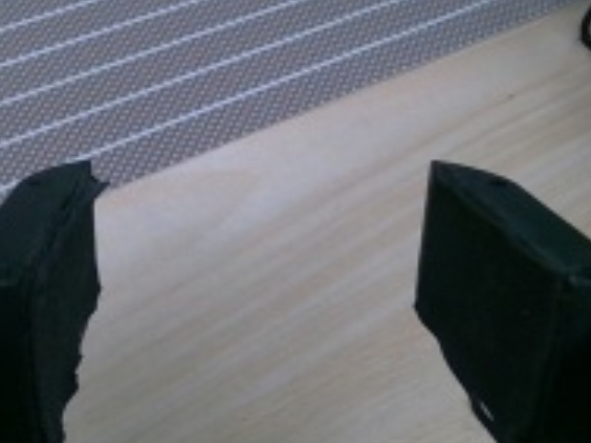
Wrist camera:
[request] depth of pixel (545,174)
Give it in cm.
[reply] 20.6
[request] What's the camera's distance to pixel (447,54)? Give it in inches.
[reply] 8.6
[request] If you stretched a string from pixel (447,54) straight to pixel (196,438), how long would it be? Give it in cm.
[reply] 13.9
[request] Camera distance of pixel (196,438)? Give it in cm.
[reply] 15.3
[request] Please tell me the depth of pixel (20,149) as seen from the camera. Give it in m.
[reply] 0.175
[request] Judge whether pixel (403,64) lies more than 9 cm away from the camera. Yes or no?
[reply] yes
